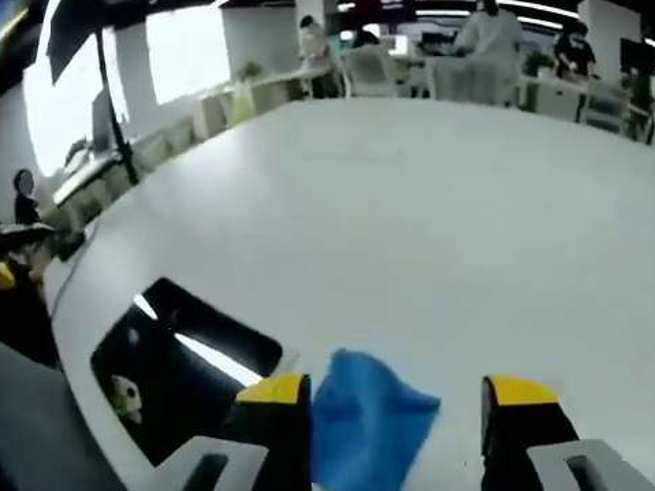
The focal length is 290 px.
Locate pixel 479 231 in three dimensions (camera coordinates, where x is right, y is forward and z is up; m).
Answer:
(0.173, 0.299, 0.016)

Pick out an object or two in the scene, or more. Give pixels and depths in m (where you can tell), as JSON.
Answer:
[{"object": "white table", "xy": [505, 229], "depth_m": 0.295}, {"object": "blue cleaning cloth", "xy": [365, 431], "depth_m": 0.146}, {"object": "dark mirror", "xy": [177, 359]}]

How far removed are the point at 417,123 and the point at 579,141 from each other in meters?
0.465

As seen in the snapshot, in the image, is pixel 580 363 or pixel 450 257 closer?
pixel 580 363

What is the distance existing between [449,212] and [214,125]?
4750 millimetres

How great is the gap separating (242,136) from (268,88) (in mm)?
3602

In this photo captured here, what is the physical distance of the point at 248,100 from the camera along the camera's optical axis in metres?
3.684

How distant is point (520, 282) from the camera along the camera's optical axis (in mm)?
230

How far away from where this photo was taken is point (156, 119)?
13.407 feet

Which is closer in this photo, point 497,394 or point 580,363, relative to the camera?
point 497,394

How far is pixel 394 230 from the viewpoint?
0.329 meters

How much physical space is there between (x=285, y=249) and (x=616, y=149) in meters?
0.904

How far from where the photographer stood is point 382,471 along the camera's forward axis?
123mm

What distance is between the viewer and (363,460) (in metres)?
0.127

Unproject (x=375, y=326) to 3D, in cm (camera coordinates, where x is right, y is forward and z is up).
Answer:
(3.8, 22.9, -6.7)

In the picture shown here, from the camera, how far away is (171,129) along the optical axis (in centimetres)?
408.4

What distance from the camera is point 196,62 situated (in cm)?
427.0

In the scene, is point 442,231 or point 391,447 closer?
point 391,447
